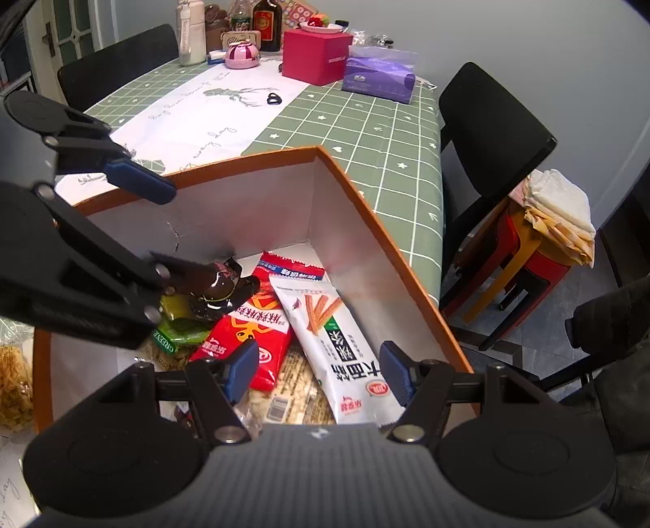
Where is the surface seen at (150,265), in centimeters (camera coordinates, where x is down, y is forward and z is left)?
(-0.3, 11.0, 6.9)

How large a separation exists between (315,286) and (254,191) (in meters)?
0.093

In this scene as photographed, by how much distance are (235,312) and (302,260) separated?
9.1 cm

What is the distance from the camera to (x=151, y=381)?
0.074m

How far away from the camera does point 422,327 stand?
0.154 m

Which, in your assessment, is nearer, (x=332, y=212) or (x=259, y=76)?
(x=332, y=212)

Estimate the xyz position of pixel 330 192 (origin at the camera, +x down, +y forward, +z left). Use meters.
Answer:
(-0.059, 0.221, -0.007)

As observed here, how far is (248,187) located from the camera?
220mm

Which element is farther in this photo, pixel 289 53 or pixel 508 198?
pixel 508 198

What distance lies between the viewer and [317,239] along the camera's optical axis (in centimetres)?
27.8

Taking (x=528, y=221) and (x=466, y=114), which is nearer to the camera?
(x=466, y=114)

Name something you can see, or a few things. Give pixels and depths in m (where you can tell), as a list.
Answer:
- red pack (251, 333)
- orange-rimmed box (366, 207): 0.180 m
- dark brown round candy pack (219, 284): 0.226 m
- green pack (179, 325)
- red stool (546, 269): 0.691 m

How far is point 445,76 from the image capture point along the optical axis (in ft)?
2.301

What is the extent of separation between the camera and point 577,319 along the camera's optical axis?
1.557 feet

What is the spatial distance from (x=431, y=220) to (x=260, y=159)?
0.752 feet

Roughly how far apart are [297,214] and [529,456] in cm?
25.0

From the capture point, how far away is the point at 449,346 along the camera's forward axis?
0.135 m

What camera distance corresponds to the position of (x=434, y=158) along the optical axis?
0.436 metres
